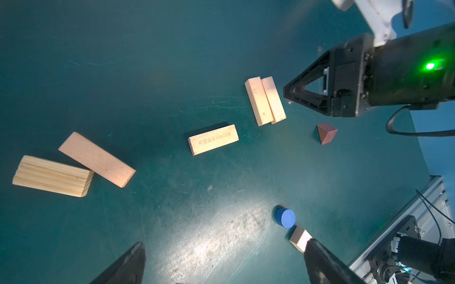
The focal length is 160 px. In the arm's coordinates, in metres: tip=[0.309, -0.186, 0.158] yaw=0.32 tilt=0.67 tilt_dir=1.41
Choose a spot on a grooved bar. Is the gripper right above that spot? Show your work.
Grooved bar: pixel (52, 175)
Spot straight below the gripper: (187, 207)
Error right in the image ≈ -0.147 m
Error up in the image ≈ 0.043 m
Image right, in the arm's axes = (cos(yaw), sin(yaw)) = (cos(0.32), sin(0.32)) = (0.949, 0.315)
Image up, in the arm's axes = (-sin(yaw), cos(yaw)) = (-0.315, 0.949)
Move = error right × image right + error up × image up = -0.147 × (0.949, 0.315) + 0.043 × (-0.315, 0.949) = (-0.153, -0.005) m
Target = tip + move = (0.309, -0.186) + (-0.153, -0.005) = (0.156, -0.191) m
Distance to move = √((-0.153)² + (-0.005)²) = 0.153 m
Lined up (within 0.02 m)? 0.153 ≥ 0.02, so no
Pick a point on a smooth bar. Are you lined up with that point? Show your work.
Smooth bar: pixel (97, 159)
Spot straight below the gripper: (187, 207)
Error right in the image ≈ -0.107 m
Error up in the image ≈ 0.061 m
Image right, in the arm's axes = (cos(yaw), sin(yaw)) = (cos(0.32), sin(0.32)) = (0.949, 0.315)
Image up, in the arm's axes = (-sin(yaw), cos(yaw)) = (-0.315, 0.949)
Move = error right × image right + error up × image up = -0.107 × (0.949, 0.315) + 0.061 × (-0.315, 0.949) = (-0.121, 0.024) m
Target = tip + move = (0.309, -0.186) + (-0.121, 0.024) = (0.188, -0.162) m
Distance to move = √((-0.121)² + 0.024²) = 0.123 m
Lined up (within 0.02 m)? 0.123 ≥ 0.02, so no
